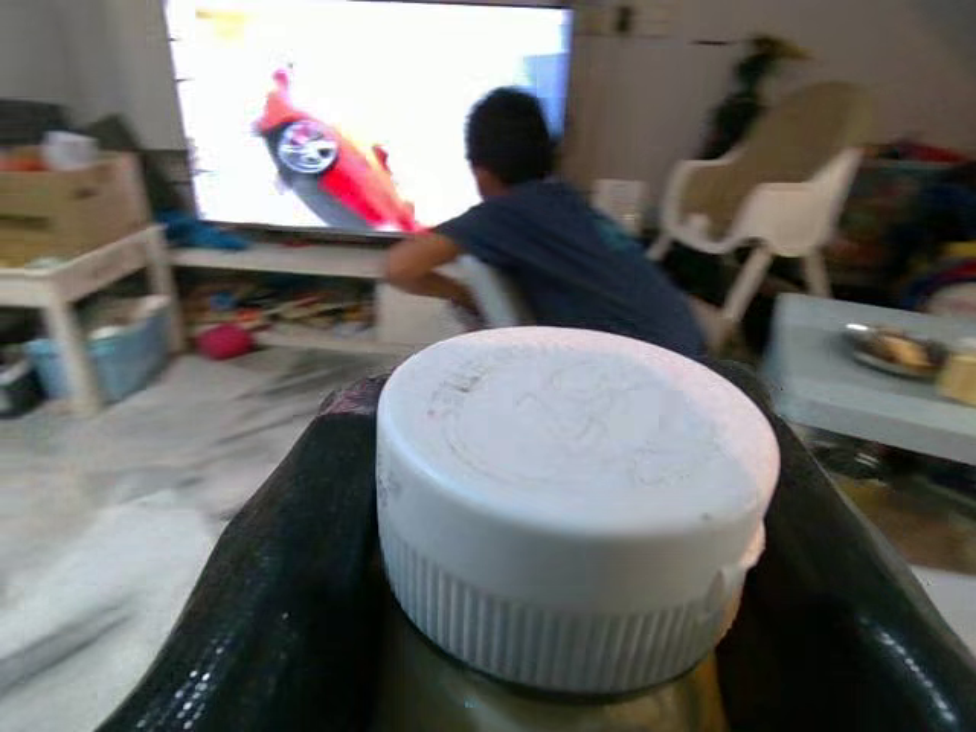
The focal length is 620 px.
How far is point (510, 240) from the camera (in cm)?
101.0
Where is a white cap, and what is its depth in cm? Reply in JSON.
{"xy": [577, 479], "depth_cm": 5.6}
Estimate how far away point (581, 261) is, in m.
1.01
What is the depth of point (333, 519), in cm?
6.1
